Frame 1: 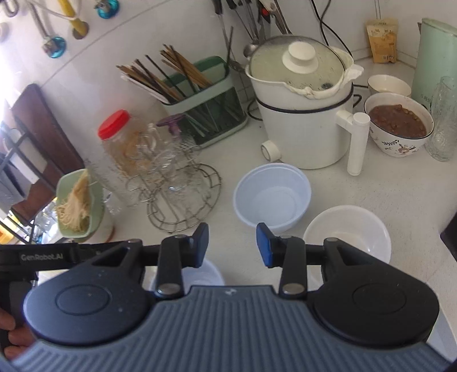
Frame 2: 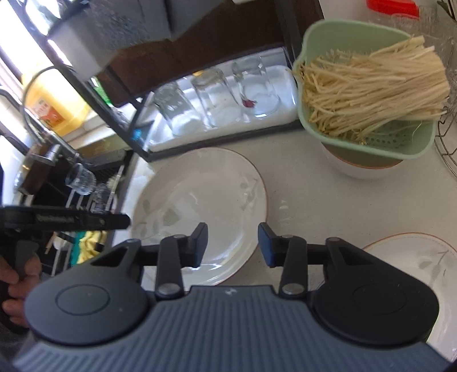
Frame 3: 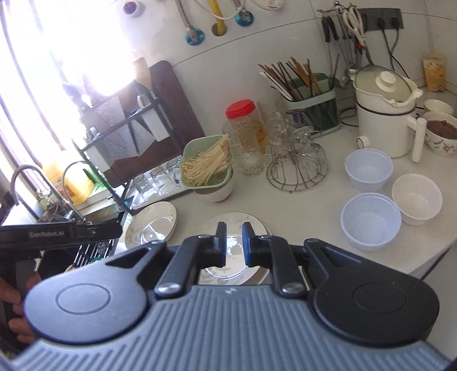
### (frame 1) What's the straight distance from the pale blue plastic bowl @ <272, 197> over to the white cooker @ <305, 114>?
Measured in 3D, the distance from the pale blue plastic bowl @ <272, 197> to the white cooker @ <305, 114> is 0.148 meters.

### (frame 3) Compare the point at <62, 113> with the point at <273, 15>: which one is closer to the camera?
Comparing how far the point at <62, 113> and the point at <273, 15> are from the camera, the nearer is the point at <273, 15>.

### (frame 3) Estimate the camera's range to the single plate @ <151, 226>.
The depth of the single plate @ <151, 226> is 0.575 meters.

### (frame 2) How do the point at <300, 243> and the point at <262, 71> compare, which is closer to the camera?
Between the point at <300, 243> and the point at <262, 71>, the one closer to the camera is the point at <300, 243>.

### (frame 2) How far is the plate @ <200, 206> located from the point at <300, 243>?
The 3D distance between the plate @ <200, 206> and the point at <300, 243> comes to 0.198 meters.

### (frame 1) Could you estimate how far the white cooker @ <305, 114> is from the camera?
The range from the camera to the white cooker @ <305, 114> is 0.270 meters.

